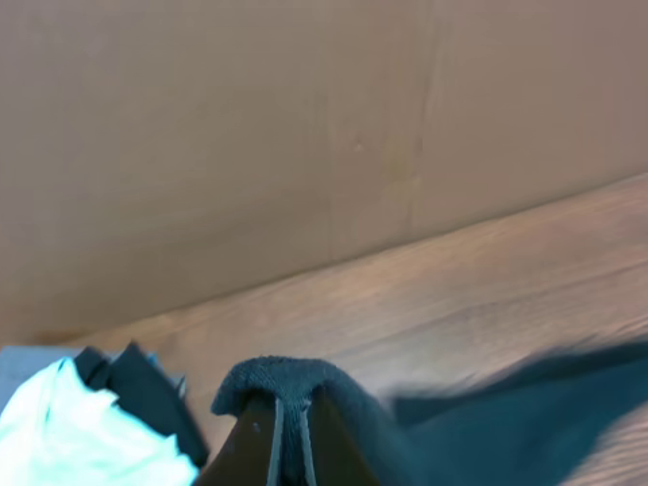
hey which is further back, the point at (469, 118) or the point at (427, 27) point at (469, 118)
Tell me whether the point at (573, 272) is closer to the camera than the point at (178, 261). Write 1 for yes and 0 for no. 0
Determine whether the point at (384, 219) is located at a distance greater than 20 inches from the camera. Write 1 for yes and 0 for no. 1
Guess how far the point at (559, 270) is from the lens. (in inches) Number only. 29.4
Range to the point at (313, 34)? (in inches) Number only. 18.2
